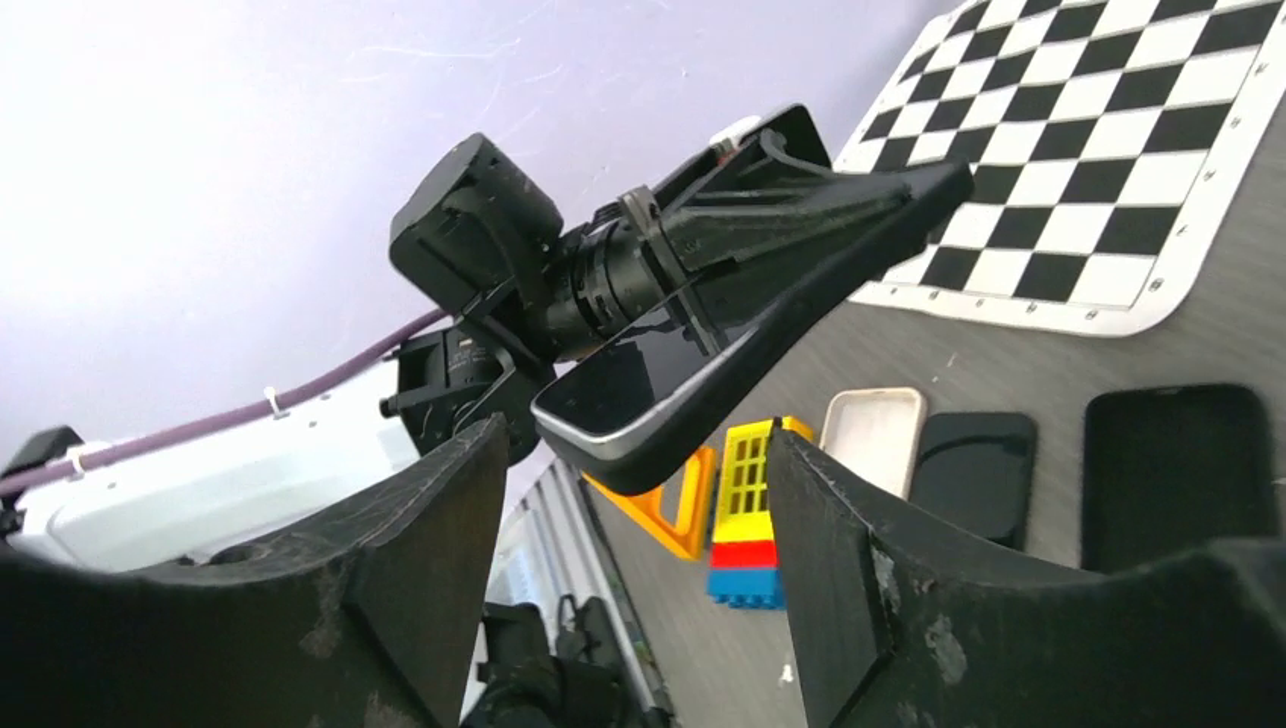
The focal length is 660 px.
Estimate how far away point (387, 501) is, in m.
0.096
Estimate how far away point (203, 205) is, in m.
0.550
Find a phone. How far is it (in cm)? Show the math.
Location: (975, 461)
Opposite edges: (916, 468), (1030, 482)
Apparent size = sqrt((1030 - 916)^2 + (482 - 468)^2) = 115 px
True size: about 6.8 cm
Depth = focal length * true size / apparent size = 660 * 6.8 / 115 = 39.0 cm
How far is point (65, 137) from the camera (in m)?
0.498
